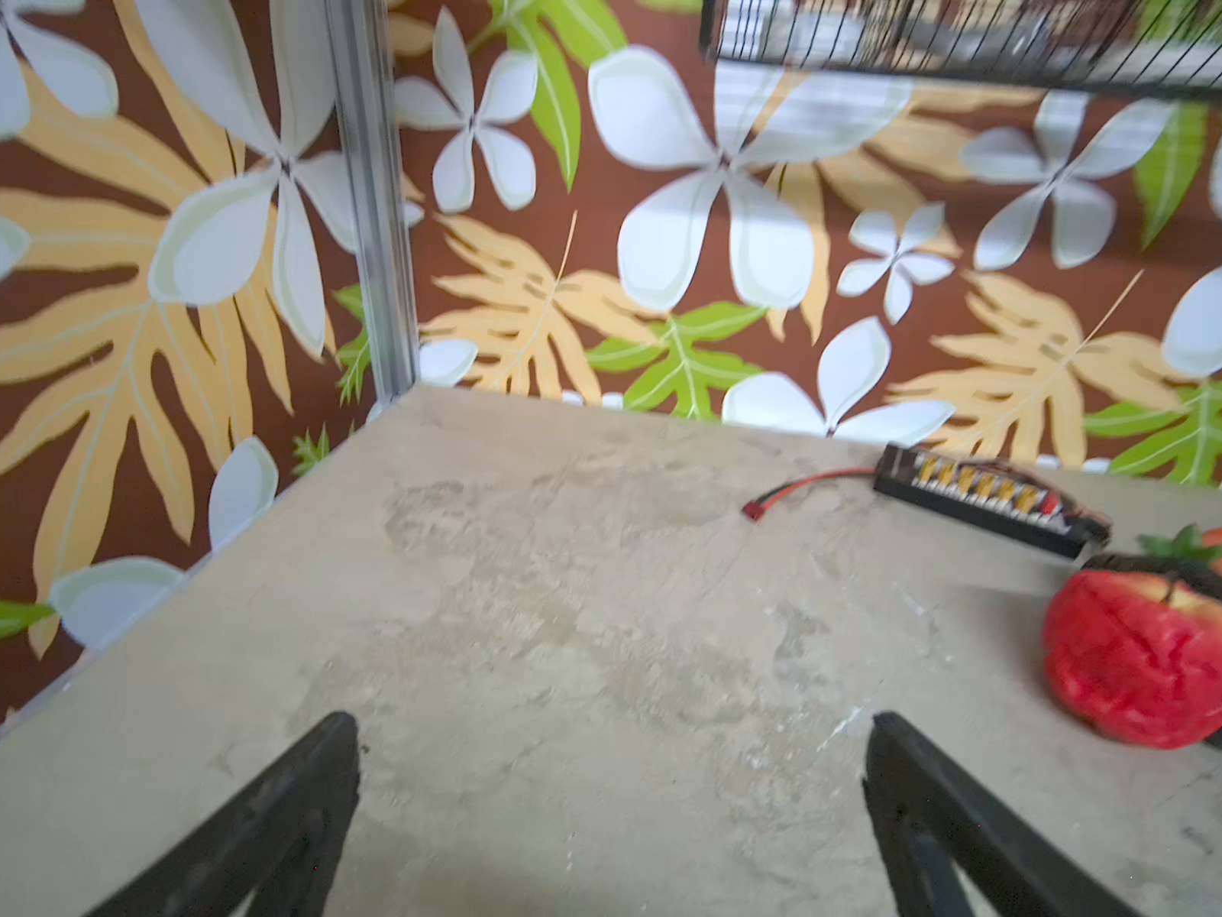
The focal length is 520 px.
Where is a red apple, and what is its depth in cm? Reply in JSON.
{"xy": [1152, 651], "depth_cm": 22.8}
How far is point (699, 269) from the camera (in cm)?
49.8
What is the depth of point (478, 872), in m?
0.19
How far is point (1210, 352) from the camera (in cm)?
46.8
